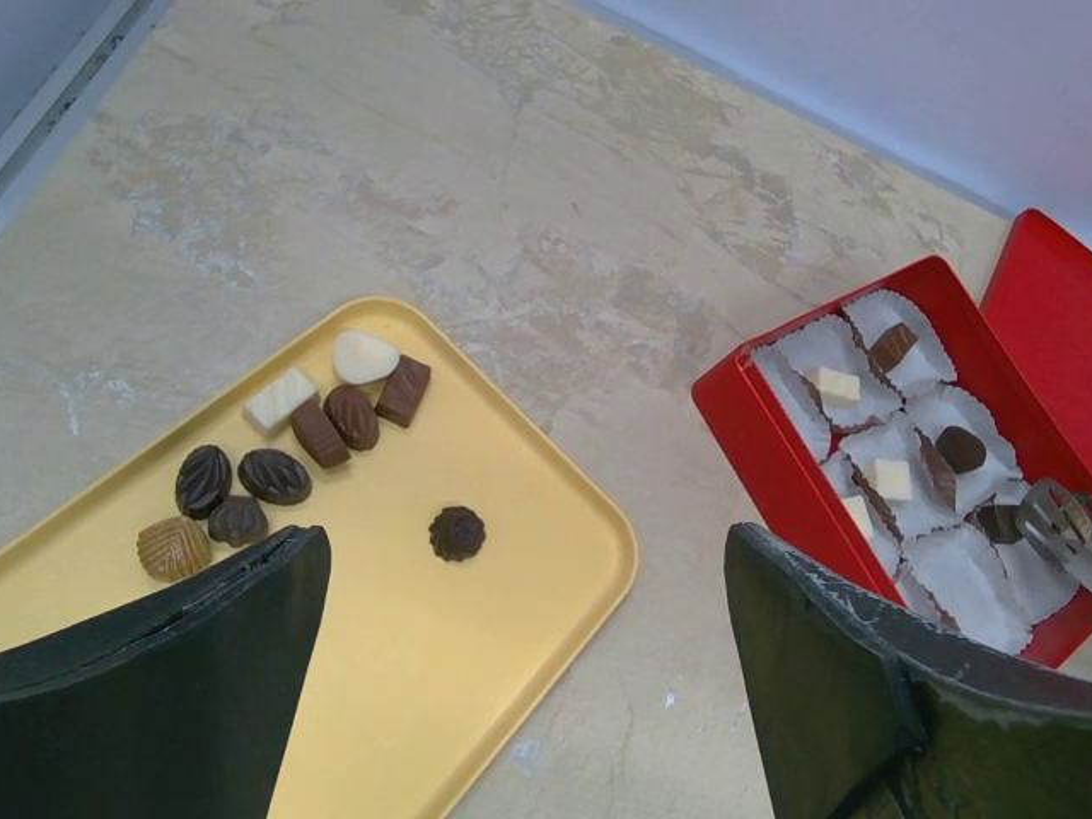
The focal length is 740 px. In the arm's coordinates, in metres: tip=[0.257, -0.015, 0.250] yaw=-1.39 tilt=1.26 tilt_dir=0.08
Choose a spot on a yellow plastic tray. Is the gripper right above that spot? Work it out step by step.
Yellow plastic tray: pixel (453, 638)
Spot straight below the gripper: (394, 654)
Offset right in the image ≈ 0.028 m
Offset up in the image ≈ 0.008 m
Image right, in the arm's axes = (cos(yaw), sin(yaw)) = (cos(-1.39), sin(-1.39)) = (0.180, -0.984)
Image up, in the arm's axes = (-sin(yaw), cos(yaw)) = (0.984, 0.180)
Move = offset right × image right + offset up × image up = 0.028 × (0.180, -0.984) + 0.008 × (0.984, 0.180) = (0.013, -0.026) m
Target = tip + move = (0.257, -0.015) + (0.013, -0.026) = (0.270, -0.041) m
Length of the move = √(0.013² + (-0.026)²) = 0.029 m
Lined up (within 0.02 m)? 0.029 ≥ 0.02, so no
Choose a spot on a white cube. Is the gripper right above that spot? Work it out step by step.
White cube: pixel (889, 478)
Spot straight below the gripper: (394, 654)
Offset right in the image ≈ 0.303 m
Offset up in the image ≈ 0.117 m
Image right, in the arm's axes = (cos(yaw), sin(yaw)) = (cos(-1.39), sin(-1.39)) = (0.180, -0.984)
Image up, in the arm's axes = (-sin(yaw), cos(yaw)) = (0.984, 0.180)
Move = offset right × image right + offset up × image up = 0.303 × (0.180, -0.984) + 0.117 × (0.984, 0.180) = (0.170, -0.277) m
Target = tip + move = (0.257, -0.015) + (0.170, -0.277) = (0.427, -0.292) m
Length of the move = √(0.170² + (-0.277)²) = 0.325 m
Lined up (within 0.02 m)? 0.325 ≥ 0.02, so no
